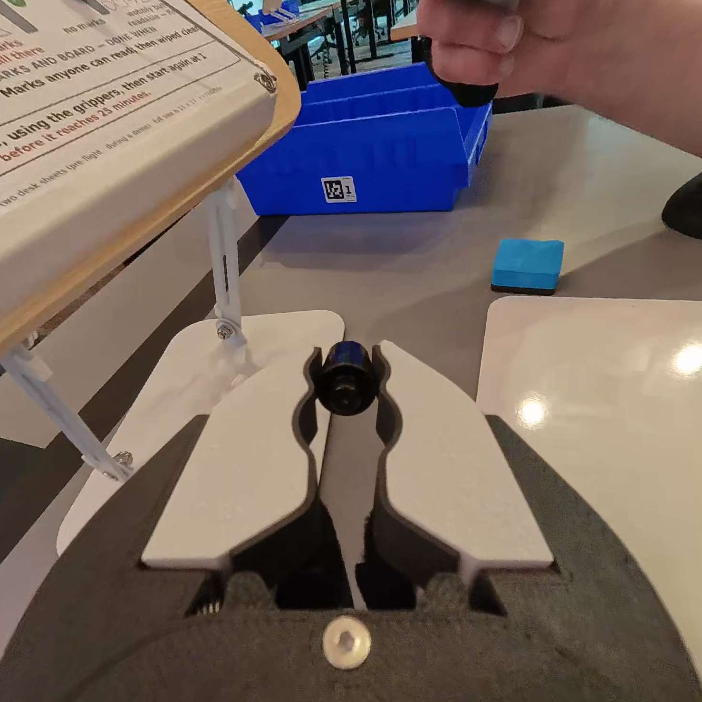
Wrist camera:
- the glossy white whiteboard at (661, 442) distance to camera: 21.0 cm
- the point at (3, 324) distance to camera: 12.1 cm
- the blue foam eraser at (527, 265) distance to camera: 31.6 cm
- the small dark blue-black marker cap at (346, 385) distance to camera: 11.1 cm
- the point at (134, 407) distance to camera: 30.4 cm
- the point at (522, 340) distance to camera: 28.4 cm
